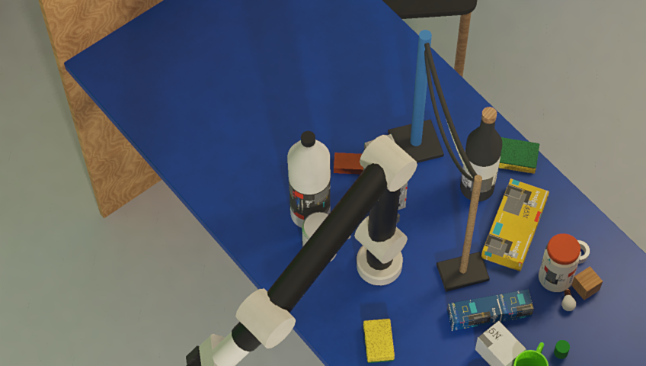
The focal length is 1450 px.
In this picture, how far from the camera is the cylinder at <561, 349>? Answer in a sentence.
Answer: Its depth is about 9.8 ft.
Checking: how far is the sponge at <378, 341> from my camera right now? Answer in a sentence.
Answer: That's 9.9 ft.
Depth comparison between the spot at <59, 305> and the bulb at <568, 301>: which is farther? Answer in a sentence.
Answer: It would be the spot at <59, 305>.
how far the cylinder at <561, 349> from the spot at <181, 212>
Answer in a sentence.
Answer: I'd say 4.6 ft.
